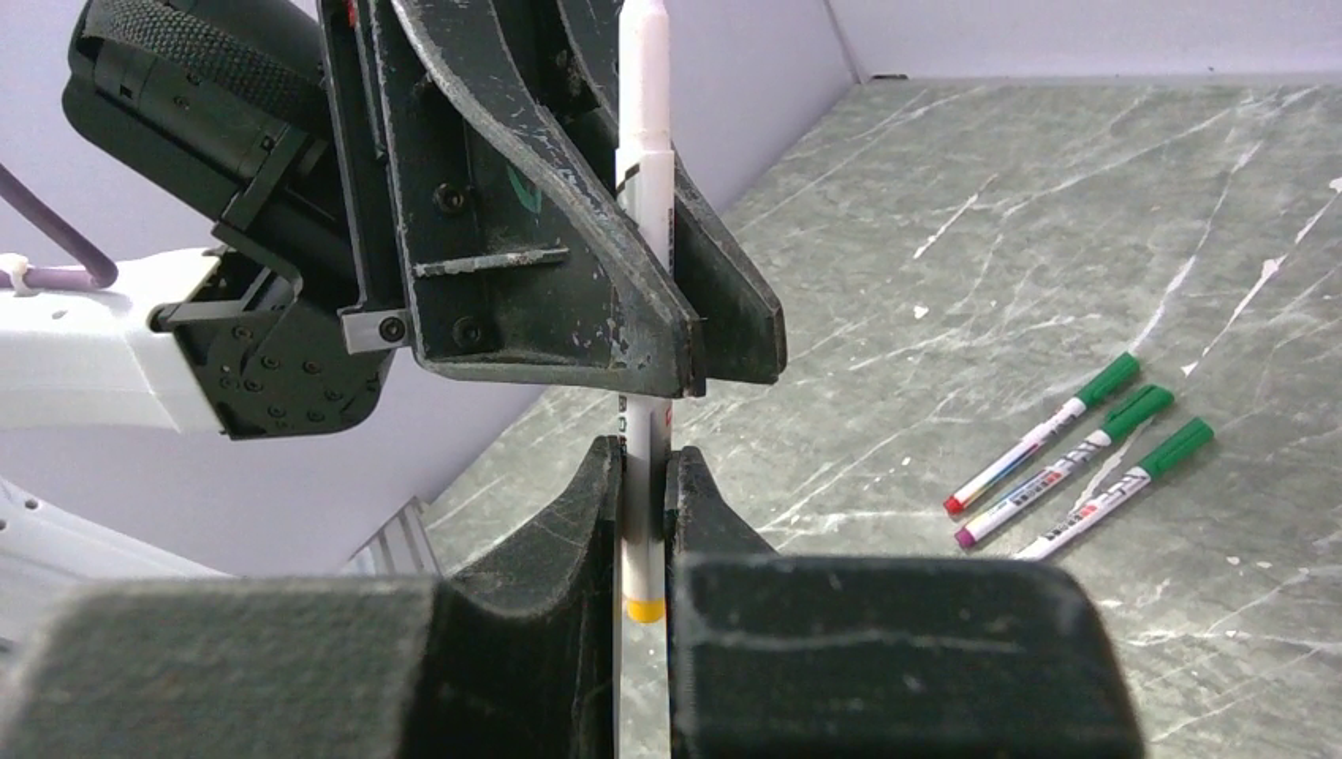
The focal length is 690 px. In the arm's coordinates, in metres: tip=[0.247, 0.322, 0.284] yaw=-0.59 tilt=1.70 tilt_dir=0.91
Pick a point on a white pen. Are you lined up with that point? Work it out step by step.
White pen: pixel (644, 157)
Going straight down, the gripper lands at: (656, 462)
Offset right in the picture ~ 0.031 m
Offset up in the picture ~ 0.013 m
Picture right, in the arm's axes = (cos(yaw), sin(yaw)) = (cos(-0.59), sin(-0.59)) = (0.831, -0.556)
Picture up, in the arm's axes = (-sin(yaw), cos(yaw)) = (0.556, 0.831)
Move = offset right * picture right + offset up * picture up = 0.031 * (0.831, -0.556) + 0.013 * (0.556, 0.831) = (0.033, -0.006) m
New position = tip + move = (0.247, 0.322) + (0.033, -0.006) = (0.280, 0.316) m
Length of the move = sqrt(0.033**2 + (-0.006)**2) = 0.034 m
Lined up (within 0.02 m)? 0.034 >= 0.02, so no
